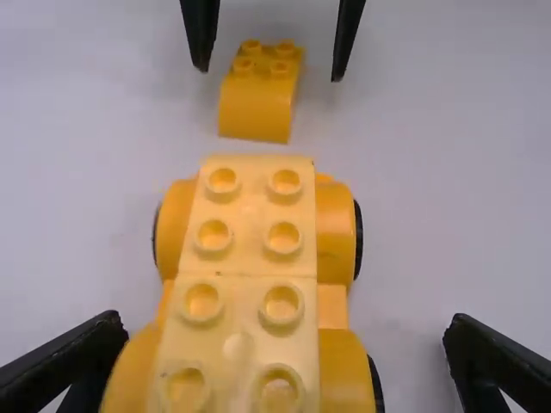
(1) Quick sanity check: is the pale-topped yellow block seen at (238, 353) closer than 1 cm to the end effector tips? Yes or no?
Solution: No
